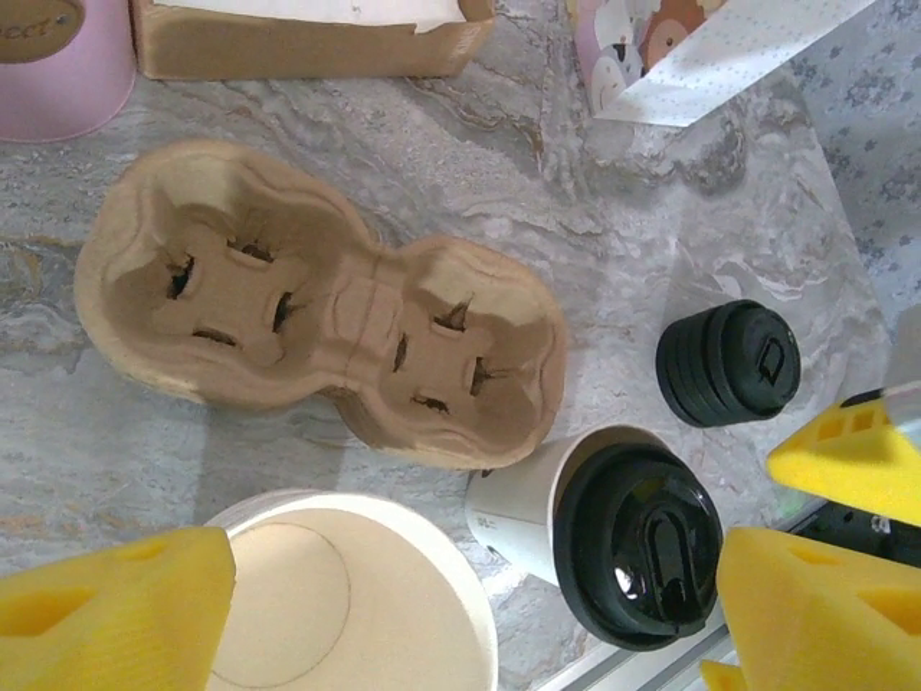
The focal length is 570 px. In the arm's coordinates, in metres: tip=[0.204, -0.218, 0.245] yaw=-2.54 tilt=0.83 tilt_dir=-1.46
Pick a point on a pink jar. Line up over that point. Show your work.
Pink jar: pixel (68, 72)
Going straight down, the gripper lands at: (300, 522)
Gap right in the image: about -0.110 m
Gap up in the image: about 0.188 m
Image right, in the arm's axes = (cos(yaw), sin(yaw)) = (cos(-2.54), sin(-2.54)) = (-0.824, -0.566)
Image up, in the arm's axes = (-sin(yaw), cos(yaw)) = (0.566, -0.824)
Move = gap right * image right + gap up * image up = -0.110 * (-0.824, -0.566) + 0.188 * (0.566, -0.824) = (0.197, -0.093) m
Goal = tip + move = (0.204, -0.218) + (0.197, -0.093) = (0.401, -0.311) m
Distance to move = sqrt(0.197^2 + (-0.093)^2) = 0.218 m
Lined up before moving (within 0.02 m)? 0.218 >= 0.02, so no
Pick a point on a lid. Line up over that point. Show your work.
Lid: pixel (638, 531)
Going straight down, the gripper lands at: (300, 522)
Gap right in the image: about 0.131 m
Gap up in the image: about -0.005 m
Image right, in the arm's axes = (cos(yaw), sin(yaw)) = (cos(-2.54), sin(-2.54)) = (-0.824, -0.566)
Image up, in the arm's axes = (-sin(yaw), cos(yaw)) = (0.566, -0.824)
Move = gap right * image right + gap up * image up = 0.131 * (-0.824, -0.566) + (-0.005) * (0.566, -0.824) = (-0.111, -0.070) m
Goal = tip + move = (0.204, -0.218) + (-0.111, -0.070) = (0.093, -0.288) m
Distance to move = sqrt((-0.111)^2 + (-0.070)^2) = 0.131 m
Lined up before moving (within 0.02 m)? 0.131 >= 0.02, so no
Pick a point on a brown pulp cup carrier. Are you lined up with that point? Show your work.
Brown pulp cup carrier: pixel (235, 284)
Going straight down, the gripper lands at: (300, 522)
Gap right in the image: about -0.033 m
Gap up in the image: about 0.108 m
Image right, in the arm's axes = (cos(yaw), sin(yaw)) = (cos(-2.54), sin(-2.54)) = (-0.824, -0.566)
Image up, in the arm's axes = (-sin(yaw), cos(yaw)) = (0.566, -0.824)
Move = gap right * image right + gap up * image up = -0.033 * (-0.824, -0.566) + 0.108 * (0.566, -0.824) = (0.088, -0.070) m
Goal = tip + move = (0.204, -0.218) + (0.088, -0.070) = (0.292, -0.288) m
Distance to move = sqrt(0.088^2 + (-0.070)^2) = 0.112 m
Lined up (within 0.02 m)? 0.112 >= 0.02, so no
